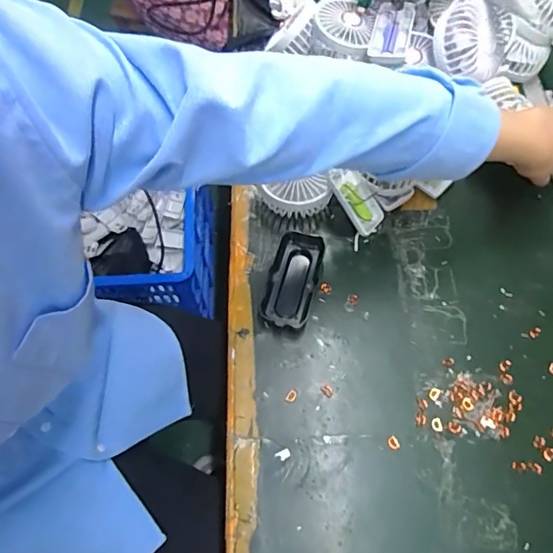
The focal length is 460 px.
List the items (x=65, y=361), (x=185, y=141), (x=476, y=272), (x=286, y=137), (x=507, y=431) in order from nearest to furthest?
(x=185, y=141) → (x=286, y=137) → (x=65, y=361) → (x=507, y=431) → (x=476, y=272)

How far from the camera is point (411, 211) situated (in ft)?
1.800

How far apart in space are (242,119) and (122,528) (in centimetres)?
43.9

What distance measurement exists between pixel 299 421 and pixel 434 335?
17.1cm

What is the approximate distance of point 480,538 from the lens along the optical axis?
403mm

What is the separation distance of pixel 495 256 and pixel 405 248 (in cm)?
10.3

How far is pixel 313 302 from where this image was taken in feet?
1.656

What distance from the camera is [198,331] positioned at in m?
0.650

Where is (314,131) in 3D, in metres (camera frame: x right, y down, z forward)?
(0.026, -0.100, 0.316)

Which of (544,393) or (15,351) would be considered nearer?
(15,351)

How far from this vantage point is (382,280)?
0.515 meters

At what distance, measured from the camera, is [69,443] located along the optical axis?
513mm

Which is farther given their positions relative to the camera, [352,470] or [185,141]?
[352,470]

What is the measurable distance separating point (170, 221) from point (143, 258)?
4.77 inches

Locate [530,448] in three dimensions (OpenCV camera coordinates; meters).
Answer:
(0.244, 0.166, 0.432)

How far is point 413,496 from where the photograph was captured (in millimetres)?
420

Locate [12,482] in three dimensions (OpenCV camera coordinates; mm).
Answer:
(-267, 208, 473)

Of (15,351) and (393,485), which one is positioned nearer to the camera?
(15,351)

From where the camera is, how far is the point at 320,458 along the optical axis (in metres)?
0.438

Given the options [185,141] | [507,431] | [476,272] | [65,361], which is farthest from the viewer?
[476,272]

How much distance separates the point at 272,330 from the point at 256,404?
0.262 feet

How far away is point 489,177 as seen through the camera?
0.563m

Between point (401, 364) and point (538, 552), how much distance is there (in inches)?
7.85
